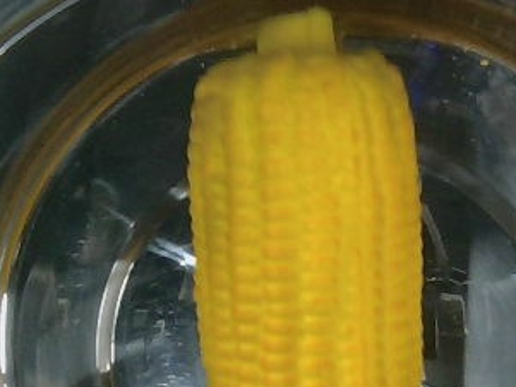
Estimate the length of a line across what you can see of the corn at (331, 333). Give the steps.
Real size ≈ 4.9 cm
Edge pixels: (201, 339), (420, 330)
Size in pixels = √((420 - 201)² + (339 - 330)²) = 219 px
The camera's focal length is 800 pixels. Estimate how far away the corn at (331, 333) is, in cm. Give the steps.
Distance from the camera = focal length · real size / size in pixels = 800 · 4.9 / 219 = 17.9 cm
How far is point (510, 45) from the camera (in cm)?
17.2
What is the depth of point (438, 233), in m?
0.219
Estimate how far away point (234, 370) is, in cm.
17.6
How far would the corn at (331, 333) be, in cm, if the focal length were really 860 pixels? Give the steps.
Distance from the camera = focal length · real size / size in pixels = 860 · 4.9 / 219 = 19.2 cm
